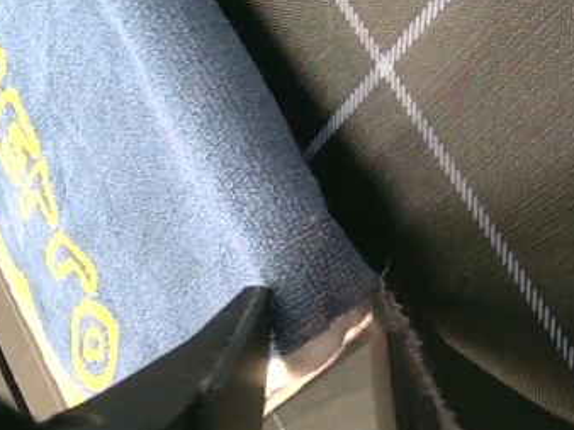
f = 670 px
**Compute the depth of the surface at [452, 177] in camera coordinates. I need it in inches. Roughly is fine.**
5 inches

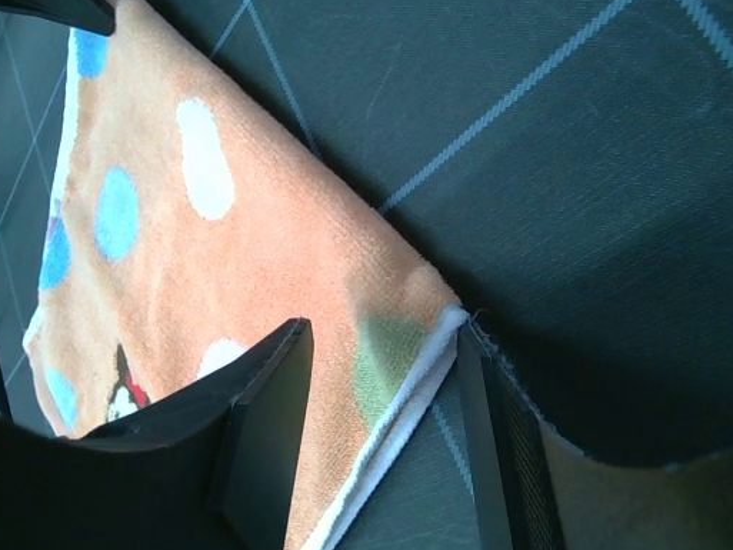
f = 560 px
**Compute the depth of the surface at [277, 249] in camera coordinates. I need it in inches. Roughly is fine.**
8 inches

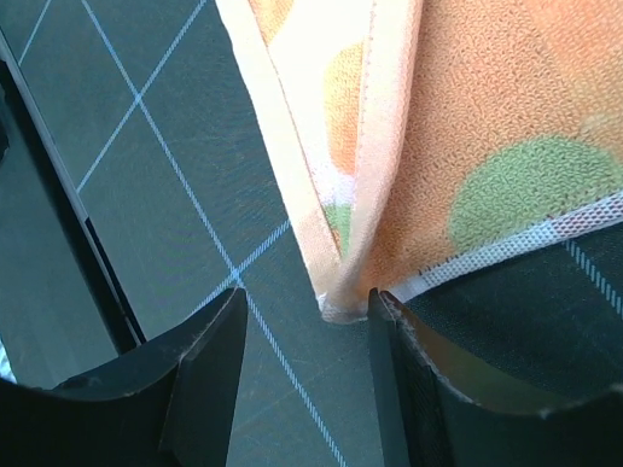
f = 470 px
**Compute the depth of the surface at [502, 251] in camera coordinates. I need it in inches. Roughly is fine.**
5 inches

